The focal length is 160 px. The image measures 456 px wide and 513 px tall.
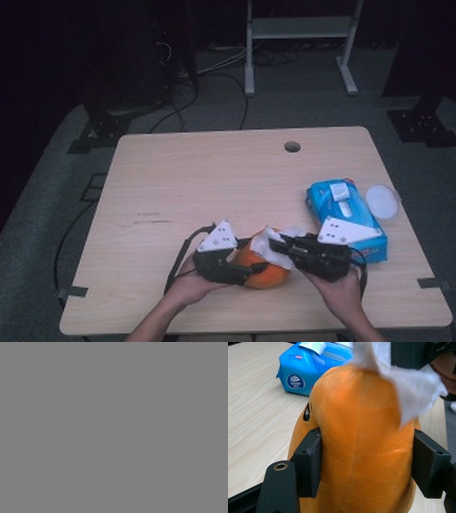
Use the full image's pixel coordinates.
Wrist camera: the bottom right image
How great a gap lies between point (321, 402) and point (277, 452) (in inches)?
6.11

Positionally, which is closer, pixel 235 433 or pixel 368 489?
pixel 368 489

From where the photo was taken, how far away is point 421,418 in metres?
0.286

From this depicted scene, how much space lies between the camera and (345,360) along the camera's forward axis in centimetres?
29.3

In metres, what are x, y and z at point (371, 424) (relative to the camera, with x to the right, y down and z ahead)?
(0.015, -0.002, 0.079)

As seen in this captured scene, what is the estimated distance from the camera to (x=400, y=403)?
0.079m

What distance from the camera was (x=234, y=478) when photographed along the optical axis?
188 mm

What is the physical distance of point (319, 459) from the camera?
84 millimetres

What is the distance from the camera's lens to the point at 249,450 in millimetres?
217

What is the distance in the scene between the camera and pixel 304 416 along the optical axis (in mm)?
114

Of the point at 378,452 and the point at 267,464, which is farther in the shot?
the point at 267,464

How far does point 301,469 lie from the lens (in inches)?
2.76

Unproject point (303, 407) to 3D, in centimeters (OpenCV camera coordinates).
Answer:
(-6.9, -3.7, 28.7)

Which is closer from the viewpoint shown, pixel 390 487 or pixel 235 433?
pixel 390 487

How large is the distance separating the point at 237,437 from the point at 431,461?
0.825 feet

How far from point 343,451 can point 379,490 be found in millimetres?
27
